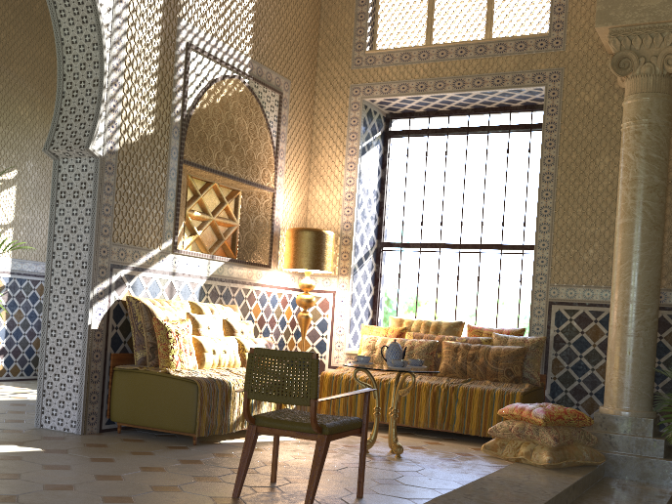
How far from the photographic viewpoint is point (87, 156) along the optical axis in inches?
379

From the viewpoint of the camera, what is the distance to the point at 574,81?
40.8ft

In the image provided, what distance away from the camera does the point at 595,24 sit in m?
11.3

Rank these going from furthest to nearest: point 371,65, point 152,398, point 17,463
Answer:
1. point 371,65
2. point 152,398
3. point 17,463

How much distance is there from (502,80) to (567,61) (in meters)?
0.91

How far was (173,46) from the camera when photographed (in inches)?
425

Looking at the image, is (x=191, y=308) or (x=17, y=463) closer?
(x=17, y=463)

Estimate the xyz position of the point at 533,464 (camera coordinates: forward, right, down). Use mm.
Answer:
(9637, 2198, 2366)

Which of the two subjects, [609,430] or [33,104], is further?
[33,104]

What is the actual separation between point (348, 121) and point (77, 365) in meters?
6.36

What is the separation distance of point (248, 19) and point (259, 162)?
6.54ft

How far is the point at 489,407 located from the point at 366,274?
3.76m

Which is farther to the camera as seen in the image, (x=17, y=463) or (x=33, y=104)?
(x=33, y=104)

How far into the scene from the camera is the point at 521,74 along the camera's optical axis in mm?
12780

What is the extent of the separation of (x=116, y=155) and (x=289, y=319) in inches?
185

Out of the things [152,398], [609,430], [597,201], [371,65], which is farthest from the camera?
[371,65]

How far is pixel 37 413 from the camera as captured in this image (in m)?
9.60

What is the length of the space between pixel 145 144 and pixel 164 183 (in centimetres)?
59

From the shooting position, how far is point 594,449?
1005 cm

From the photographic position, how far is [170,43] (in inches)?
423

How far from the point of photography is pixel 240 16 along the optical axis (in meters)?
12.2

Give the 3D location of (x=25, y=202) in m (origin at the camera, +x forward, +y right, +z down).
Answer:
(15.25, -5.54, -0.89)

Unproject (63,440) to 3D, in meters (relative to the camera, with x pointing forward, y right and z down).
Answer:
(8.92, -2.90, 1.99)
